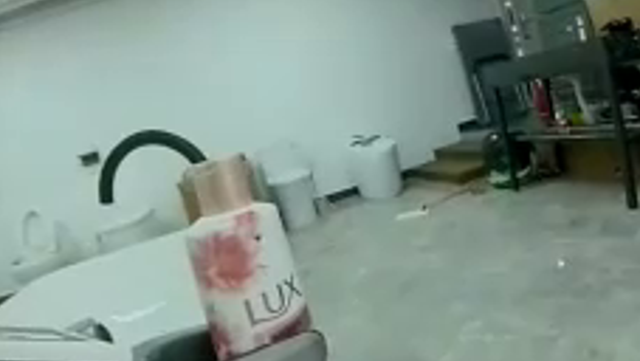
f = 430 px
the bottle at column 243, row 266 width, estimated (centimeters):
5.3
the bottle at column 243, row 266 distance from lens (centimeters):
22.3
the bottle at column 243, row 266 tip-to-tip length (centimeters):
10.8
